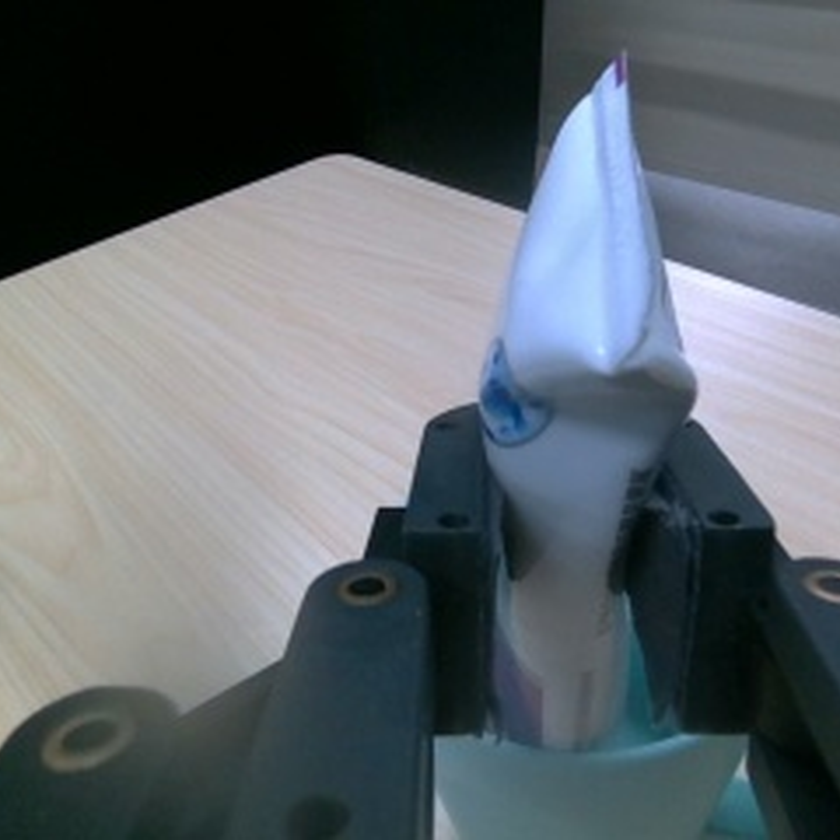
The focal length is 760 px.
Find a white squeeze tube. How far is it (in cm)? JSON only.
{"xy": [586, 376], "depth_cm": 7.4}
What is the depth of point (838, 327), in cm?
40.9
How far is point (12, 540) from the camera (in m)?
0.322
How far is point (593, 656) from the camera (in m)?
0.097
